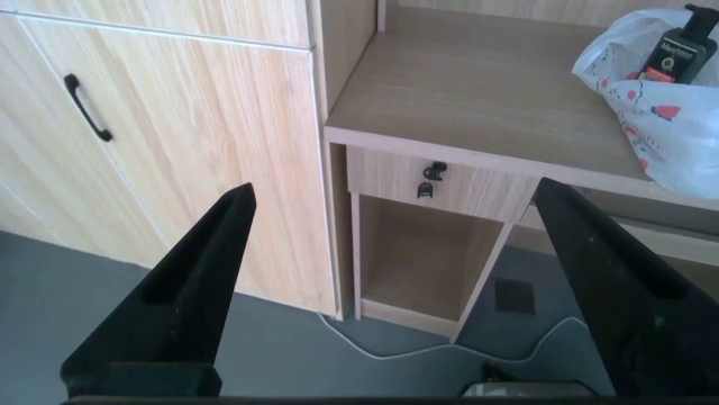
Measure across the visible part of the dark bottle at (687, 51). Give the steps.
Real span ≈ 7.0 cm
Edges: (664, 33), (704, 64)
Span in pixels = √((704 - 664)² + (64 - 33)²) = 51 px
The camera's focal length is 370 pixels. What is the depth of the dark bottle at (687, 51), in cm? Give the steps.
Distance = focal length × real span / span in pixels = 370 × 7.0 / 51 = 50.8 cm
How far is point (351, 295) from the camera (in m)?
1.040
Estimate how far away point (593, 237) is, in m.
0.098
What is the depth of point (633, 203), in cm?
54.4
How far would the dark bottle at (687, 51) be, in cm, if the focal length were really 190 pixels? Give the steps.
Distance = focal length × real span / span in pixels = 190 × 7.0 / 51 = 26.1 cm
